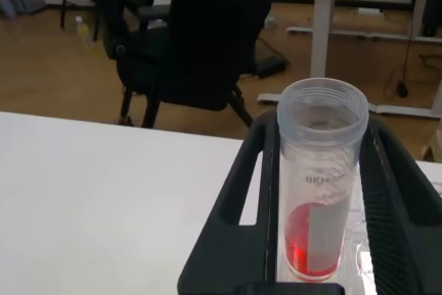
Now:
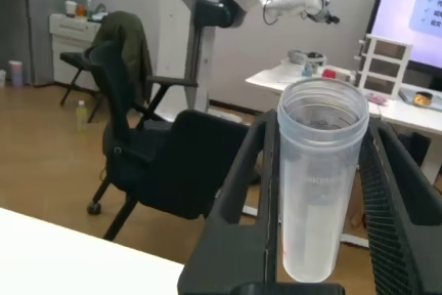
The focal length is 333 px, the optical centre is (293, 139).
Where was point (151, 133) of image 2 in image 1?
[157, 31]
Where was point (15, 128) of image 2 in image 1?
[25, 60]
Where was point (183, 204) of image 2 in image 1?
[207, 96]
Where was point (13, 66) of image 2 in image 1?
out of view
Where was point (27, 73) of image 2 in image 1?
[15, 0]
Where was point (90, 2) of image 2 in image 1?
out of view
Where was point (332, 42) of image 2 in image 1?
out of view
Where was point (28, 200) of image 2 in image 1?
hidden
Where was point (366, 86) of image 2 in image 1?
out of view
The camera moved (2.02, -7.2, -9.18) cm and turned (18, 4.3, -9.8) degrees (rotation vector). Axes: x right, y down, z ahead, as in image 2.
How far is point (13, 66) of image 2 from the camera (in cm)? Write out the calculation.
Same point in image 1: out of view, so can't triangulate
Estimated depth ≈ 262.0 cm
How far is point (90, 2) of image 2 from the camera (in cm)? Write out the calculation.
Same point in image 1: out of view, so can't triangulate
Estimated depth ≈ 311.5 cm
